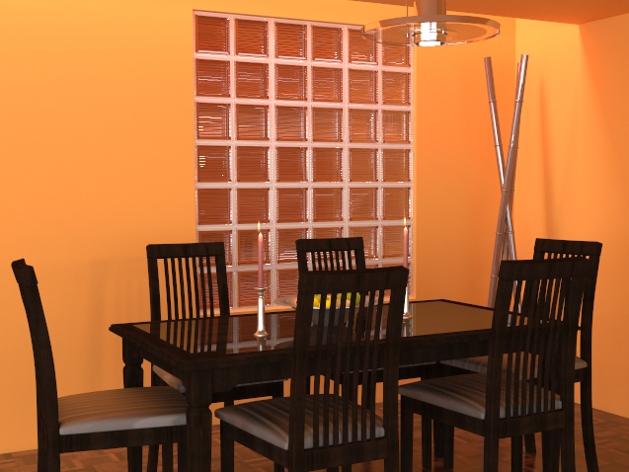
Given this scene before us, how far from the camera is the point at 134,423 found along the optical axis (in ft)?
7.31

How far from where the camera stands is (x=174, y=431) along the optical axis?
2.27m

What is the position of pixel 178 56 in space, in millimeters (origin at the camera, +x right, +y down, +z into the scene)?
(-548, -721, 3524)

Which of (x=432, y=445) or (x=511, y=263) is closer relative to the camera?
(x=511, y=263)

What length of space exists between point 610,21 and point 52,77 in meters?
2.33

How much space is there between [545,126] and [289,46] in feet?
4.23

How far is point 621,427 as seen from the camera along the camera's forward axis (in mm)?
3613

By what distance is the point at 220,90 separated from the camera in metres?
3.63

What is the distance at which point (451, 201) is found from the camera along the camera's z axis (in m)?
4.18

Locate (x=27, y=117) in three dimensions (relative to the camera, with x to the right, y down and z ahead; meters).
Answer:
(-1.07, -0.44, 3.26)

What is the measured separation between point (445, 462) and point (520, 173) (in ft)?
5.73

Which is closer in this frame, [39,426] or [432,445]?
[39,426]

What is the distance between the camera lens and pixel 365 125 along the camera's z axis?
396cm

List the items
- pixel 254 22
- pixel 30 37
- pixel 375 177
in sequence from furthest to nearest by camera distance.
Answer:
pixel 375 177
pixel 254 22
pixel 30 37

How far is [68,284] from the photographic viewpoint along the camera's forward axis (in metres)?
3.36

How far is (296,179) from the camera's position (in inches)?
150

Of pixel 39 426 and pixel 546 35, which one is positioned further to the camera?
pixel 546 35

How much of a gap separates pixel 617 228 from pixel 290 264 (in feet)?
4.64

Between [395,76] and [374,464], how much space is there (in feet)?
5.89

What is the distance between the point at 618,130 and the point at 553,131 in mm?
392

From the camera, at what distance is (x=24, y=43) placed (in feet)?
10.7

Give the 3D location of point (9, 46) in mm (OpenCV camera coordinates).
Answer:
(-1125, -697, 3223)

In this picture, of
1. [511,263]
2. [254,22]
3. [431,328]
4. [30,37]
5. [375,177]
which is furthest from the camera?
[375,177]
